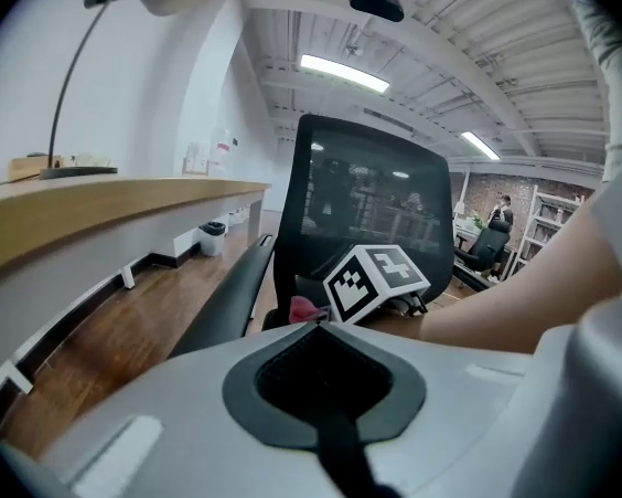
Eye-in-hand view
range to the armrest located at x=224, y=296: 5.9 inches
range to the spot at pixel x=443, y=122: 94.6 inches
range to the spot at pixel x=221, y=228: 58.9 inches
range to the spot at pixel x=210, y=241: 56.8 inches
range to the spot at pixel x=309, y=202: 13.9 inches
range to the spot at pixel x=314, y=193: 14.1 inches
